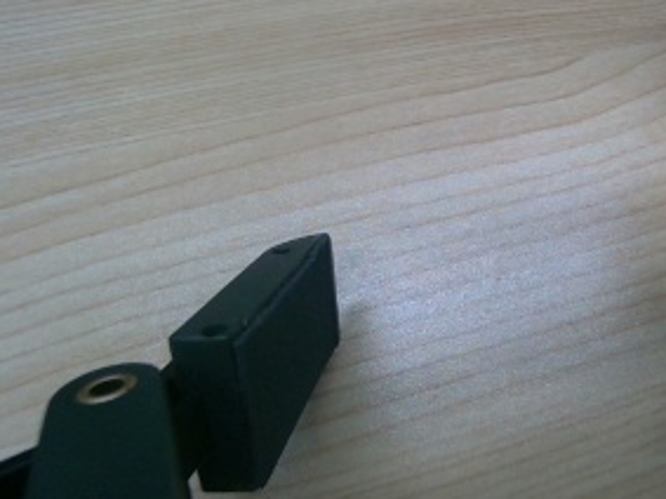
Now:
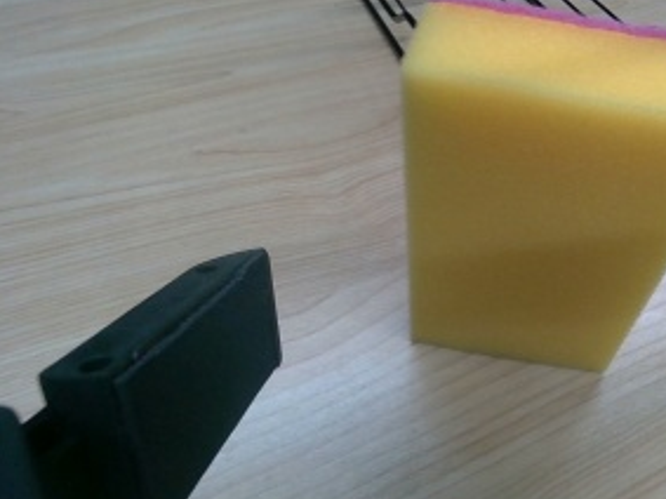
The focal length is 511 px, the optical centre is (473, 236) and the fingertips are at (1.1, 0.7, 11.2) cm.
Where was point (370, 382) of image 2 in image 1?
[647, 161]
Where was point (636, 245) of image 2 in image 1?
out of view
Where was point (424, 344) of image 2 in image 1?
out of view
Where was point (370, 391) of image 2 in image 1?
[647, 172]
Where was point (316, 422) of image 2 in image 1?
[581, 198]
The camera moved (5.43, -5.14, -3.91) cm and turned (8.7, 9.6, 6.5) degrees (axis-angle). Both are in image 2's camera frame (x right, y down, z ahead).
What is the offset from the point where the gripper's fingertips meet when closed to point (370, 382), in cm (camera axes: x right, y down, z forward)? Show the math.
Match in image 1: (647, 161)
Lens distortion: small
Corrected for the turn = (647, 161) rotated by (-8.7, -9.6, -6.5) degrees = (550, 227)
Disparity in x = 550 − 370 = 180 px
Pixels from centre = 550 − 473 = 77 px
Depth = (focal length × move right − pixels from centre × move ahead) ÷ disparity = (511 × 5.43 − 77 × (-3.91)) ÷ 180 = (2774.73 − (-301.07)) ÷ 180 = 3075.8 ÷ 180 = 17.1 cm
Right of the camera = (x − centre x) × depth ÷ focal length = (370 − 473) × 17.1 ÷ 511 = -3.4 cm
Down from the camera = (y − centre y) × depth ÷ focal length = (382 − 236) × 17.1 ÷ 511 = 4.9 cm
Offset = (right, down, depth) − fingertips = (-3.4, 4.9, 17.1) − (1.1, 0.7, 11.2) = (-4.5, 4.2, 5.9) cm
Between the fingers? no
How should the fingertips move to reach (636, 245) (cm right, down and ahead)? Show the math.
Match in image 1: out of view, so can't triangulate
Estimated depth ≈ 12.6 cm
Right of the camera = (x − centre x) × depth ÷ focal length = (636 − 473) × 12.6 ÷ 511 = 4.0 cm
Down from the camera = (y − centre y) × depth ÷ focal length = (245 − 236) × 12.6 ÷ 511 = 0.2 cm
Offset = (right, down, depth) − fingertips = (4.0, 0.2, 12.6) − (1.1, 0.7, 11.2) = (2.9, -0.5, 1.4) cm
Between the fingers? maybe
